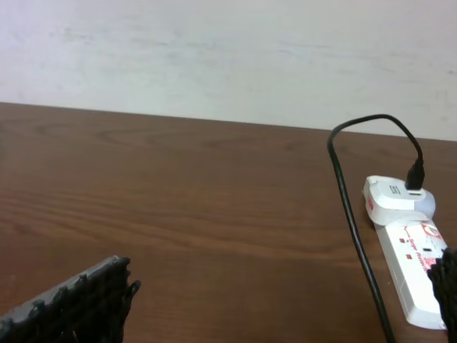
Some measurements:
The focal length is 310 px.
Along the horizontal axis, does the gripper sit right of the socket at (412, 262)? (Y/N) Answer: N.
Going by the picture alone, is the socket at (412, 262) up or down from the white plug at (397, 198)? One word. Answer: Down.
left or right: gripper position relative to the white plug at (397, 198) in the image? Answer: Left.
